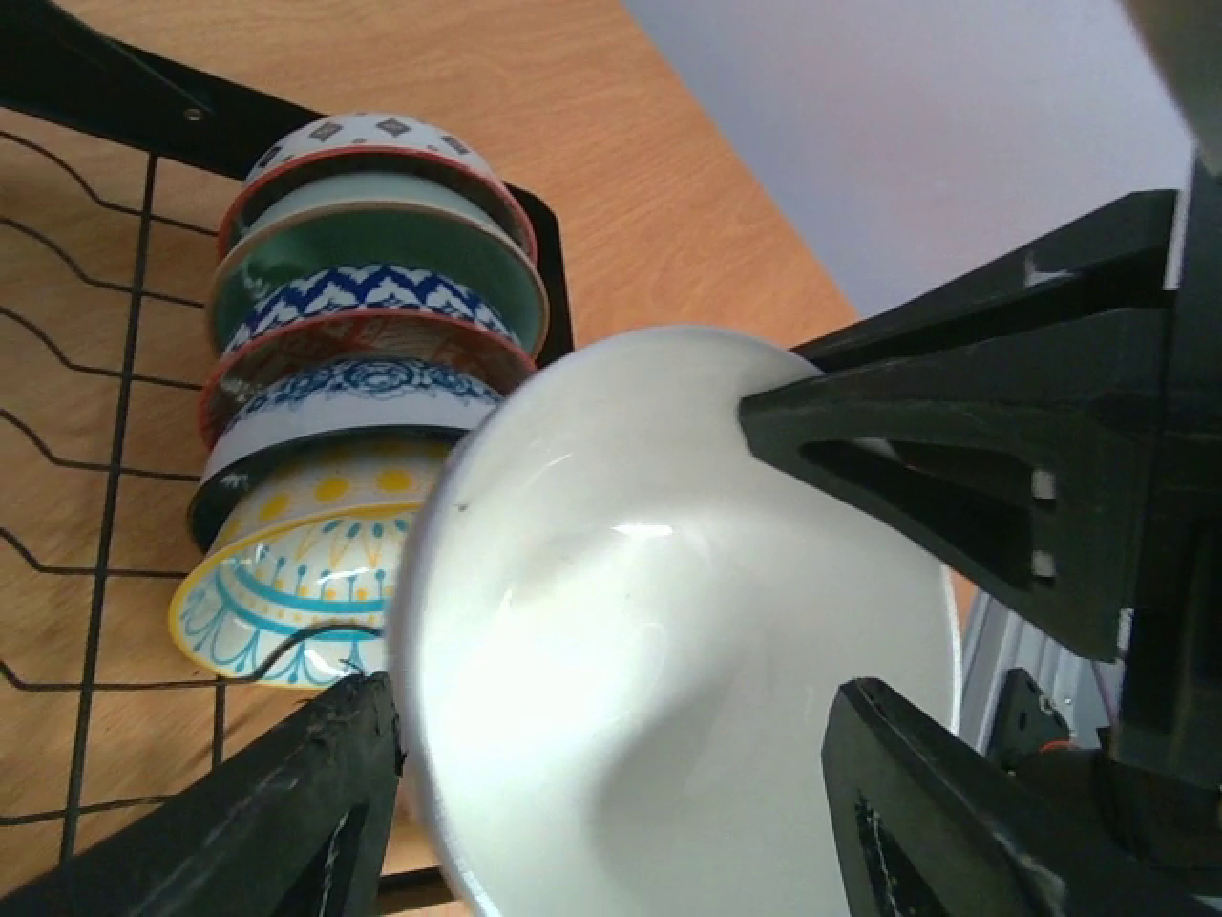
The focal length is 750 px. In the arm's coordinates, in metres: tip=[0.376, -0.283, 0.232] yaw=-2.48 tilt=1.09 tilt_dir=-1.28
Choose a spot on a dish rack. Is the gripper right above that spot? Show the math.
Dish rack: pixel (121, 702)
Spot straight below the gripper: (425, 764)
Gap right in the picture ≈ -0.046 m
Gap up in the picture ≈ 0.030 m
Picture right, in the arm's axes = (cos(yaw), sin(yaw)) = (cos(-2.48), sin(-2.48)) = (-0.789, -0.614)
Picture up, in the arm's axes = (-sin(yaw), cos(yaw)) = (0.614, -0.789)
Move = gap right · picture right + gap up · picture up = -0.046 · (-0.789, -0.614) + 0.030 · (0.614, -0.789) = (0.055, 0.005) m
Target = tip + move = (0.376, -0.283) + (0.055, 0.005) = (0.431, -0.278) m
Distance to move = √(0.055² + 0.005²) = 0.055 m
Lined up (within 0.02 m)? 0.055 ≥ 0.02, so no
